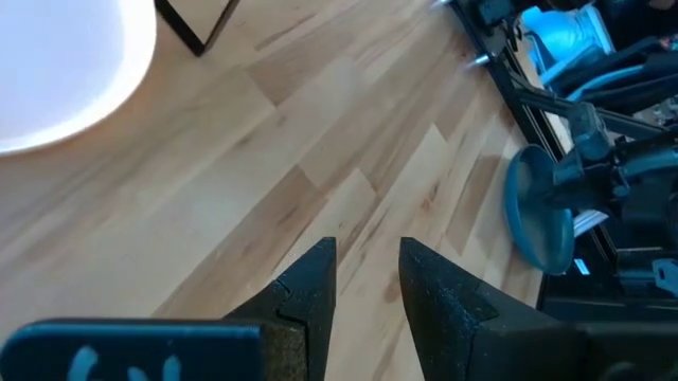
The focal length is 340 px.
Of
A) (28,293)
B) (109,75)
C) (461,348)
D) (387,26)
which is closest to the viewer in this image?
(461,348)

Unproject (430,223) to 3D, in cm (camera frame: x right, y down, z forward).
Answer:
(10.1, 3.4, 38.7)

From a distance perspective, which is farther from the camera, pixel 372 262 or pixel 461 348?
pixel 372 262

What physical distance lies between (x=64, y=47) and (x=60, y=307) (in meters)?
0.148

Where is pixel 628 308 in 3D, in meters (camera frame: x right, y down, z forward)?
(0.614, 0.246, 0.725)

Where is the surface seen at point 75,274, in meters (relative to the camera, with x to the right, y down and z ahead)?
(-0.144, 0.044, 0.185)

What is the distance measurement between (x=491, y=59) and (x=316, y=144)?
37.5 cm

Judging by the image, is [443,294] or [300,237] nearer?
[443,294]

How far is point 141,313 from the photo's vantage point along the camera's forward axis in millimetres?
200

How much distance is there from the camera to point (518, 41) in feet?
1.989

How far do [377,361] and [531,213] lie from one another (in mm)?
384

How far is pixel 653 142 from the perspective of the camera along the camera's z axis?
0.330 meters

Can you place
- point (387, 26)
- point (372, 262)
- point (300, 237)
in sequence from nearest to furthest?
point (300, 237) < point (372, 262) < point (387, 26)

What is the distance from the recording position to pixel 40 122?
0.182m

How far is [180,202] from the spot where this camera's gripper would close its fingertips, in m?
0.165

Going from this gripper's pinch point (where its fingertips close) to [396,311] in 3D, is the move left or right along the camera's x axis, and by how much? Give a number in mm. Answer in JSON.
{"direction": "right", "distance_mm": 43}

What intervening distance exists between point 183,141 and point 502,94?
0.520 metres

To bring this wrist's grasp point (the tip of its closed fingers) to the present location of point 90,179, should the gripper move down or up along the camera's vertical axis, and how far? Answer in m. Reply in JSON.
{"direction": "up", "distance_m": 0.027}

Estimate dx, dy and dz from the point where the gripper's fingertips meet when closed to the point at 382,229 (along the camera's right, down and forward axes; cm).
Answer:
(3.1, 1.6, 22.8)

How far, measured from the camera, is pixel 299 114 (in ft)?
0.981

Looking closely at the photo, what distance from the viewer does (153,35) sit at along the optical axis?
0.691 ft

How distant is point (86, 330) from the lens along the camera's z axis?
0.035 m

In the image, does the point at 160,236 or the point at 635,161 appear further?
the point at 635,161

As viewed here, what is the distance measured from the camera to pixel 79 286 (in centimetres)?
18.5

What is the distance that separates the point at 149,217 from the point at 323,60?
0.211 m

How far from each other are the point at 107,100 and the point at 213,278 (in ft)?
0.413

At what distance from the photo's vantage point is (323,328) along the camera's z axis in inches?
3.01
